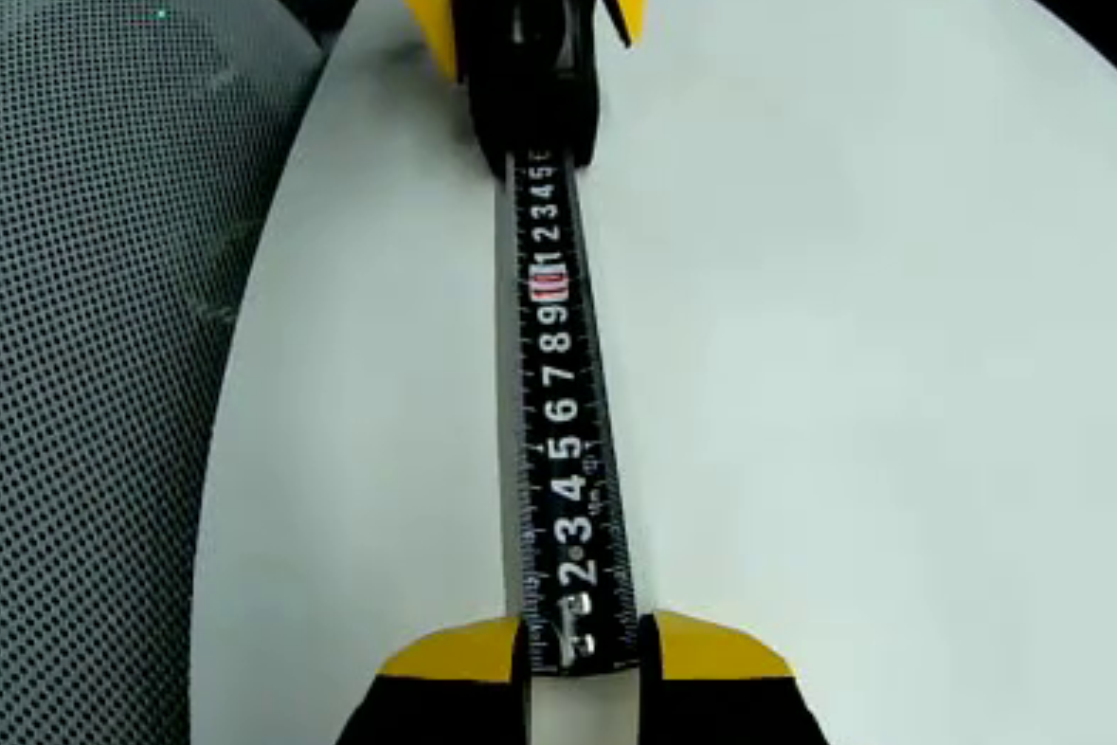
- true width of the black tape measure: 21 millimeters
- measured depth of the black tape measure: 129 millimeters
